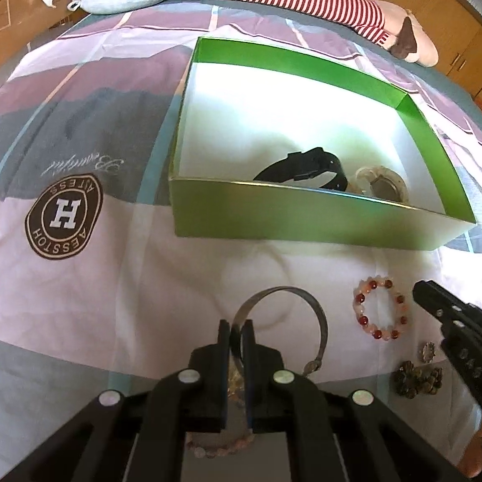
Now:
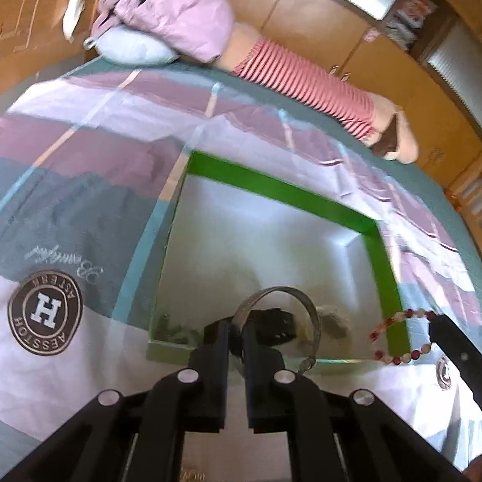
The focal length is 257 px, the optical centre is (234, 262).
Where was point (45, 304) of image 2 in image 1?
[64, 208]
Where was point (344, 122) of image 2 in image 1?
[356, 28]
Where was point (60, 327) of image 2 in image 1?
[81, 224]
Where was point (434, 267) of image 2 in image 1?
[476, 160]
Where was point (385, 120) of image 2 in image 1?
[397, 23]
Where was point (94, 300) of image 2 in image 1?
[116, 189]
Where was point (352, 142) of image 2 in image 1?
[368, 45]
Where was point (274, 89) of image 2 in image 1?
[275, 4]
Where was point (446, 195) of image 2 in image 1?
[476, 102]
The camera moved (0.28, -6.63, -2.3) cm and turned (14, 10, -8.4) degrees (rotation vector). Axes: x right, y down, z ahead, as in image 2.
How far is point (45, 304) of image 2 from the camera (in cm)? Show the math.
Same point in image 1: (64, 208)
Lens distortion: too large to triangulate
Estimated depth ~ 18.6 cm
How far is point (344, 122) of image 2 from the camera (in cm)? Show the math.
Same point in image 1: (356, 28)
Lens distortion: too large to triangulate
Estimated depth ~ 79.2 cm
